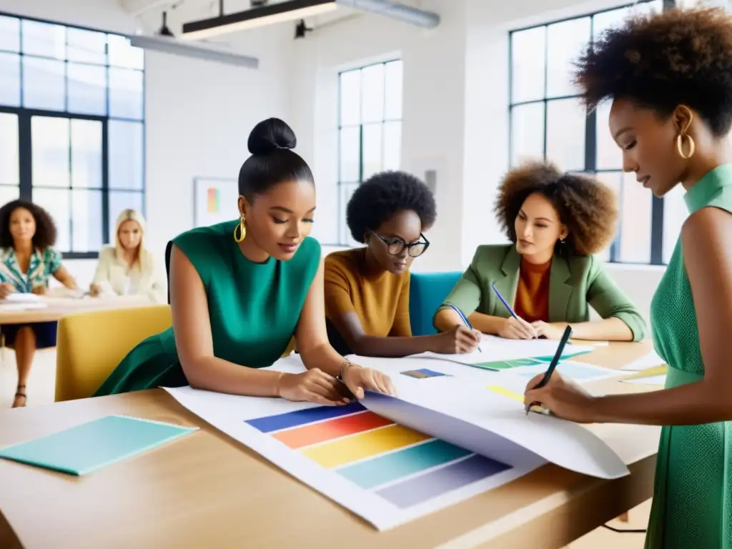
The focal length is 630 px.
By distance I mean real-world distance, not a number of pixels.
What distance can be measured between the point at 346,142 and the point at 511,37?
2.71 m

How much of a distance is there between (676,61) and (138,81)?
293 inches

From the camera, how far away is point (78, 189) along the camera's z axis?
7.25m

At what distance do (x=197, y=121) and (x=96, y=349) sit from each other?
21.7ft

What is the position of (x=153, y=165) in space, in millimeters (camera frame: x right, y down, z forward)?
(-2553, -1309, 7562)

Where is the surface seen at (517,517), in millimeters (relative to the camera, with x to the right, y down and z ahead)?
(188, 302, 782)

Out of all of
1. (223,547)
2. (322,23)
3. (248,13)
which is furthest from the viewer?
(322,23)

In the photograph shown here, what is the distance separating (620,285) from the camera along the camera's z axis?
533cm

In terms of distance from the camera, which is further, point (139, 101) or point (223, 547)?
point (139, 101)

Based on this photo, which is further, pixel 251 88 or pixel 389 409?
pixel 251 88

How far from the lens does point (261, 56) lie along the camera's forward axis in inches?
328

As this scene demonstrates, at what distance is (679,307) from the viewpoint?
3.32 feet

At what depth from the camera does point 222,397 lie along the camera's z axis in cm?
129

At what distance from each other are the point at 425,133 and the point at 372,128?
4.93 feet

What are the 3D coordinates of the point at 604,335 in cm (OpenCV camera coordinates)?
(80, 21, 212)

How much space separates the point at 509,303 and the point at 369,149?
589 centimetres

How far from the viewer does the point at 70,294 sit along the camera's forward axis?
4.23m

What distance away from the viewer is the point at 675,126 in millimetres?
1000

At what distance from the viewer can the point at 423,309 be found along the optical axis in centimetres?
277

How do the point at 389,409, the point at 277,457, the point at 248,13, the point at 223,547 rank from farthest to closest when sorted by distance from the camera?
the point at 248,13
the point at 389,409
the point at 277,457
the point at 223,547

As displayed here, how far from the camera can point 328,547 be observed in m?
0.70

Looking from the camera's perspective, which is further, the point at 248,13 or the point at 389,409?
the point at 248,13

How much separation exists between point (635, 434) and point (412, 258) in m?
1.23
